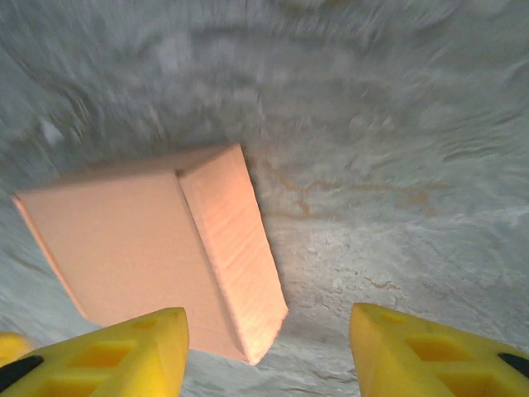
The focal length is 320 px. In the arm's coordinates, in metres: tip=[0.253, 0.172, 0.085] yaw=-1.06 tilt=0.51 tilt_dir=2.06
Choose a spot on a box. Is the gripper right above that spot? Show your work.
Box: at (140, 237)
Where the gripper would land: (342, 217)
Offset right in the picture ≈ -0.084 m
Offset up in the picture ≈ -0.009 m
Picture right, in the arm's axes = (cos(yaw), sin(yaw)) = (cos(-1.06), sin(-1.06)) = (0.489, -0.872)
Picture up, in the arm's axes = (-sin(yaw), cos(yaw)) = (0.872, 0.489)
Move = offset right · picture right + offset up · picture up = -0.084 · (0.489, -0.872) + (-0.009) · (0.872, 0.489) = (-0.049, 0.069) m
New position = tip + move = (0.253, 0.172) + (-0.049, 0.069) = (0.204, 0.241) m
Length of the move = √((-0.049)² + 0.069²) = 0.085 m
Lined up (within 0.02 m)? 0.085 ≥ 0.02, so no
